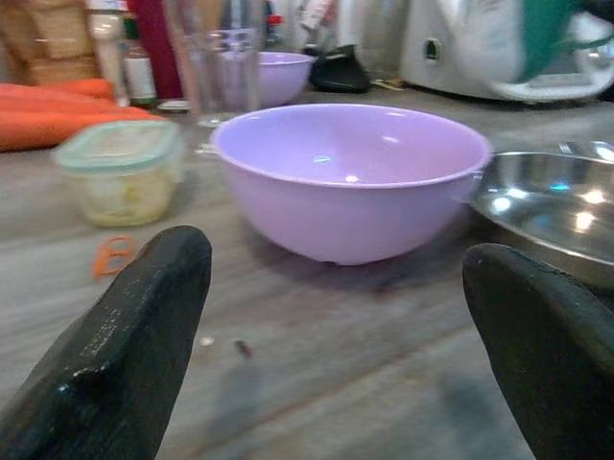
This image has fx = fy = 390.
**How far does the point at x=281, y=110 sit from the point at x=443, y=384 in millimetres?**
182

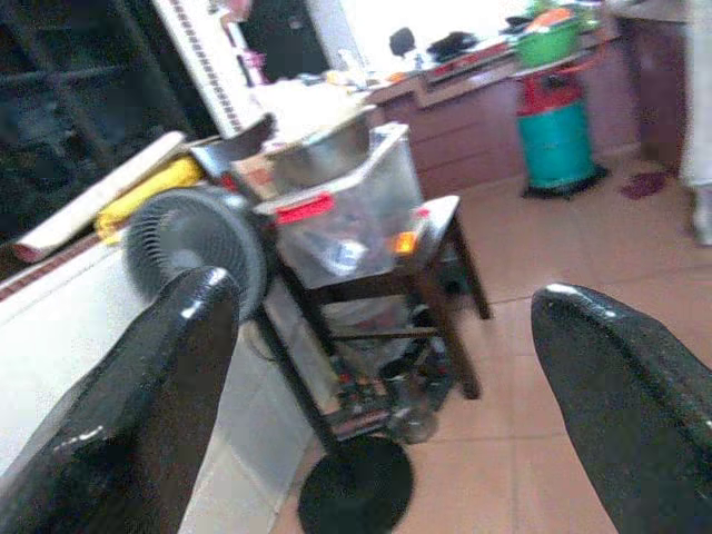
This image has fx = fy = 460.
**How far does the point at x=104, y=196 sit from the point at x=672, y=413 in millimetres?**
986

